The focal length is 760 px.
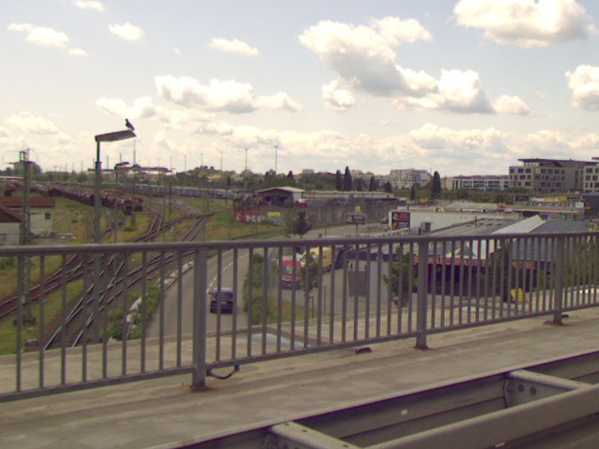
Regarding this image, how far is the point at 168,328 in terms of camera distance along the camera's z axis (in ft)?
163

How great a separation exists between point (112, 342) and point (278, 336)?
9.76 metres

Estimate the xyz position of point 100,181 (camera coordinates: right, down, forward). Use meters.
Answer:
(-4.08, -0.85, 15.72)

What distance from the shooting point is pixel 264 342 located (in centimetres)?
4635

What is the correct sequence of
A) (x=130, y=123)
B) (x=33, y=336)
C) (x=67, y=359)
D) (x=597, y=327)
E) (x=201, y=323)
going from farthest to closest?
(x=201, y=323)
(x=33, y=336)
(x=67, y=359)
(x=130, y=123)
(x=597, y=327)

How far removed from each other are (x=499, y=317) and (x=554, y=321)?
3.69 feet

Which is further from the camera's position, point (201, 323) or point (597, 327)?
point (201, 323)

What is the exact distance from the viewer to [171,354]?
1668 inches

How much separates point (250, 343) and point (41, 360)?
1176cm

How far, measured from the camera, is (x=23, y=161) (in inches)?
1964

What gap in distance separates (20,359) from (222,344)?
11194 mm

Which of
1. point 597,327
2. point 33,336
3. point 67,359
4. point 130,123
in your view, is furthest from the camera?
point 33,336

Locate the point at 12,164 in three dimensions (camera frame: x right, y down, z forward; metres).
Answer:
(-18.41, -3.75, 49.37)

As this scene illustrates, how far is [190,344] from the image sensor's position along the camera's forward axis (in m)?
45.1

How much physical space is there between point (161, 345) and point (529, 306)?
37255 millimetres

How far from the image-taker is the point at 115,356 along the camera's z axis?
1471 inches

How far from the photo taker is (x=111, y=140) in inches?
619

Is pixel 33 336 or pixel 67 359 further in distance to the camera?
pixel 33 336

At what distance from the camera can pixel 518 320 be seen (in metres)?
8.39

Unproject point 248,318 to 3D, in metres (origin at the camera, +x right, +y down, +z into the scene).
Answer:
(-3.54, 6.30, 53.26)

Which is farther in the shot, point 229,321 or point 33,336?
point 229,321

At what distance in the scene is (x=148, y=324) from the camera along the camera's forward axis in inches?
2006

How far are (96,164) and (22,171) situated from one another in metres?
37.7
